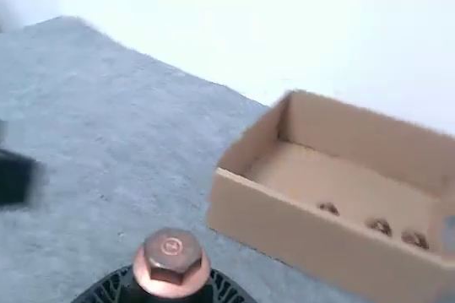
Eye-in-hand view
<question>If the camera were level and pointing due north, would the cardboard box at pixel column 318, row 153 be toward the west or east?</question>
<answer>east</answer>
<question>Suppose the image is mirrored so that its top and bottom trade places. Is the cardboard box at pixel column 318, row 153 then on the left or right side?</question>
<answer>right</answer>
